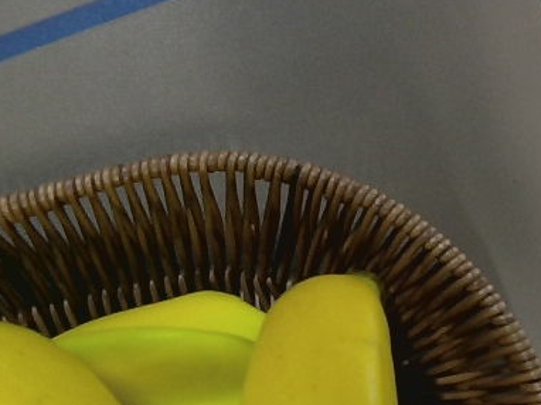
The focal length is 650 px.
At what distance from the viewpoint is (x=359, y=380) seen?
13.9 centimetres

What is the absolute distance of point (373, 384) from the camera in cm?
13.9

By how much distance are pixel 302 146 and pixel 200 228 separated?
53 mm

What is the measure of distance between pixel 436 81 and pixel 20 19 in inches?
6.59

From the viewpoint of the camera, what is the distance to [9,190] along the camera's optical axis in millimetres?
265

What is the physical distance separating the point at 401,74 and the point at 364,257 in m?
0.079

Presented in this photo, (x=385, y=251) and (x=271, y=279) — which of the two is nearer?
(x=385, y=251)

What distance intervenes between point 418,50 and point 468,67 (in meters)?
0.021

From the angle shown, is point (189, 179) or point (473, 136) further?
point (473, 136)

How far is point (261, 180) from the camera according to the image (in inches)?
8.55

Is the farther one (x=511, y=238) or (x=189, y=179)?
(x=511, y=238)

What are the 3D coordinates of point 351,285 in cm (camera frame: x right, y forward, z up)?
(2.1, 16.5, -2.1)

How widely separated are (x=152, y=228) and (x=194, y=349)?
2.56 inches

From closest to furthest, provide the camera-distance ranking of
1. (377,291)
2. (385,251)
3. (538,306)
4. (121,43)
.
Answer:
(377,291), (385,251), (538,306), (121,43)

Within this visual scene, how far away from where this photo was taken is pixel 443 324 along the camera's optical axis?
0.215 metres

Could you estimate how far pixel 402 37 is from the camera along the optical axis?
0.256 meters

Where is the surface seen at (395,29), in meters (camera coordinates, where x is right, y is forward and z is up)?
(0.049, 0.256, 0.068)

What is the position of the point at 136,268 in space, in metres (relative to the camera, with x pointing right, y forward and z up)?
(-0.048, 0.240, -0.024)

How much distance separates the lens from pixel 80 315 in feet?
0.811

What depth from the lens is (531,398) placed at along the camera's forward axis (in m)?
0.195

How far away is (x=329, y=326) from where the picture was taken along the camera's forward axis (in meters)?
0.150

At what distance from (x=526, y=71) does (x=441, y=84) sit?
34mm

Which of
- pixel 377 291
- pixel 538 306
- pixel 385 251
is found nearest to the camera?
pixel 377 291
